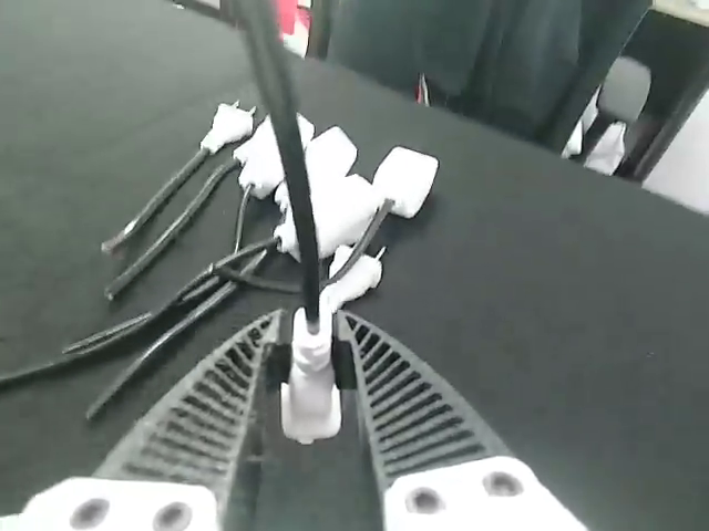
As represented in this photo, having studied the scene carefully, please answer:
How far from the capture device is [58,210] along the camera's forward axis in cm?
25.0

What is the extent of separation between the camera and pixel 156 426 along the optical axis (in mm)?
88

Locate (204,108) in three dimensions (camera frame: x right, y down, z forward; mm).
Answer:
(-99, -101, 346)

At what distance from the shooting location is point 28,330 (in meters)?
0.198

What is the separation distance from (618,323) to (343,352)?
0.199 m

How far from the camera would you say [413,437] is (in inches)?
3.47

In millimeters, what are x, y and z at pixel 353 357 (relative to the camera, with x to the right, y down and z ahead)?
(1, 23, 111)

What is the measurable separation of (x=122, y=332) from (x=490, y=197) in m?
0.230

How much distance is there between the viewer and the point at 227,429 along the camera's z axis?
0.292 ft

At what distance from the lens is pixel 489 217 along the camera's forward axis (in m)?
0.309

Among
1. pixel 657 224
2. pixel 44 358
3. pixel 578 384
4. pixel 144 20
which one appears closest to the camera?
pixel 44 358

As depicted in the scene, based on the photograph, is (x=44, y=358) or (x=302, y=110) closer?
(x=44, y=358)

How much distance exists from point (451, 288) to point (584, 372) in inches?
2.81

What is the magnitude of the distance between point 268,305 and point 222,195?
8.4cm

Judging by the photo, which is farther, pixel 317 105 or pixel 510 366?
pixel 317 105

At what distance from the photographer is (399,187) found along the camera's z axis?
0.924ft

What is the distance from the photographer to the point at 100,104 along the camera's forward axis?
0.327 meters

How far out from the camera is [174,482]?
0.259 ft

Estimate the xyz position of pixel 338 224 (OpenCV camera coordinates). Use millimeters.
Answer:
(-5, -16, 251)

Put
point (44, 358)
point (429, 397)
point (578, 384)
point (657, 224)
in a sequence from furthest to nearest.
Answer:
point (657, 224), point (578, 384), point (44, 358), point (429, 397)

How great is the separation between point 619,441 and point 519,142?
0.810ft

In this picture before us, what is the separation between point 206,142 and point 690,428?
29.0 centimetres

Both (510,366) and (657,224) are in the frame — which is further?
(657,224)
